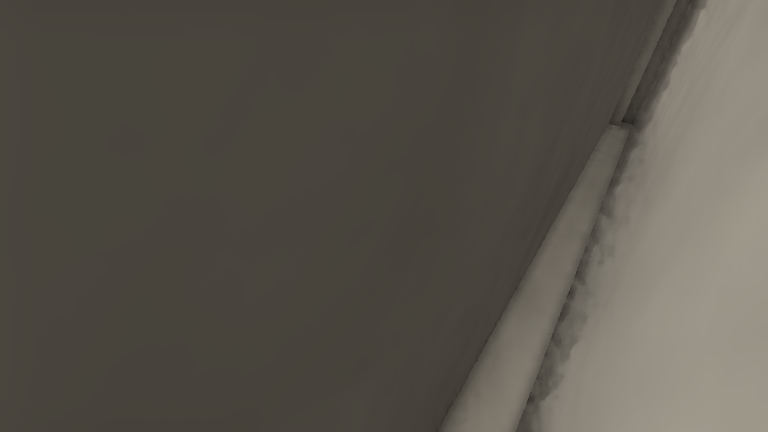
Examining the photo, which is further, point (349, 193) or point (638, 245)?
point (638, 245)

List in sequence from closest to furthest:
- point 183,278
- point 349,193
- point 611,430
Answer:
point 183,278 < point 349,193 < point 611,430

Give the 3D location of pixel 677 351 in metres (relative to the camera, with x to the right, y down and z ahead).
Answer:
(0.200, 0.093, 0.256)

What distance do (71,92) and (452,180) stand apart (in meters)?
0.296

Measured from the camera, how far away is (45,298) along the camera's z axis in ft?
0.332

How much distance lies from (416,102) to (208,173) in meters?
0.144

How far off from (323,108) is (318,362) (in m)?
0.177

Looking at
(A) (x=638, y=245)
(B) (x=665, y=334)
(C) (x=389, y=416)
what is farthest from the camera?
(A) (x=638, y=245)

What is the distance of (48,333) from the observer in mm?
105

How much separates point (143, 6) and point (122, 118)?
2.9 centimetres

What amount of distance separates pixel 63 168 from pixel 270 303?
0.365 ft

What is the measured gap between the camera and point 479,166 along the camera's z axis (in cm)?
40.9

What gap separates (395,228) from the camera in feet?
0.924

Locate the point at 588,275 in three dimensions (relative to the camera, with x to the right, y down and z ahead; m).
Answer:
(0.616, 0.179, 1.128)

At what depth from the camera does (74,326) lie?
0.111 meters

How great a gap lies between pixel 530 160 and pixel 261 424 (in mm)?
606

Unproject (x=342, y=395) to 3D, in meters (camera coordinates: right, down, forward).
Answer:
(-0.036, 0.156, 0.325)

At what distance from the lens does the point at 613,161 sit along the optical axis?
2982mm

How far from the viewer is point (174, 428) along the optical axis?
0.536 feet

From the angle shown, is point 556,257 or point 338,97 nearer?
point 338,97

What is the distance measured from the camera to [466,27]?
252mm

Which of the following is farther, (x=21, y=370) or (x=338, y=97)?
(x=338, y=97)

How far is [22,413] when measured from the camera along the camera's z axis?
0.108 m
